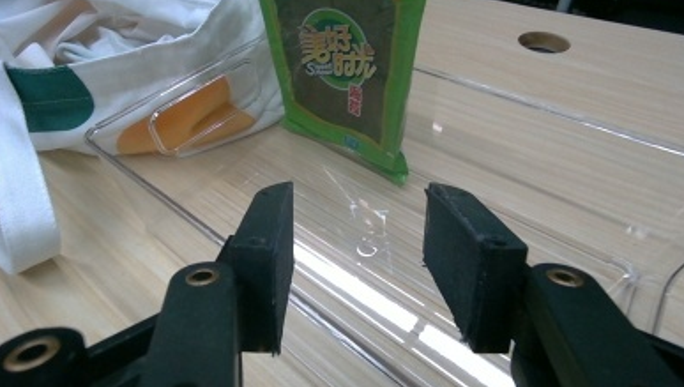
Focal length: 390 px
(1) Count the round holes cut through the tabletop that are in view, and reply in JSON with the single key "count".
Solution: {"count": 1}
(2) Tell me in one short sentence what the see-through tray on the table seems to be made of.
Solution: It seems to be made of clear plastic.
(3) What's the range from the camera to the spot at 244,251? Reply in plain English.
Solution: 7.3 cm from the camera.
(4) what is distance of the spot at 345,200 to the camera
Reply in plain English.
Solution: It's 25.9 cm away.
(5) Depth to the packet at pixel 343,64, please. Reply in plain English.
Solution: Close to 22.5 cm.
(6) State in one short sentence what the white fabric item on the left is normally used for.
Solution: It looks like a cloth bag, which is normally used for carrying things.
